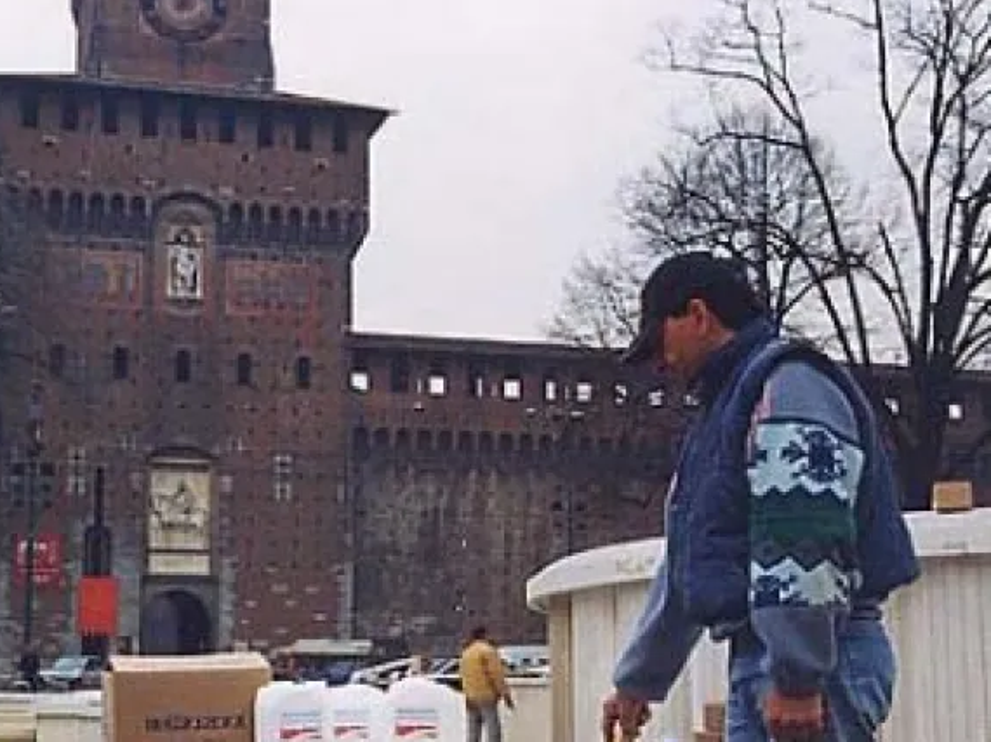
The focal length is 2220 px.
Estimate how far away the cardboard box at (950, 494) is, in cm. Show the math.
Edges: (932, 498), (973, 498)
Actual size ≈ 16.1 cm
Apparent size = 973 − 932 = 41 px
Depth = focal length × actual size ÷ apparent size = 2220 × 16.1 ÷ 41 = 871.8 cm
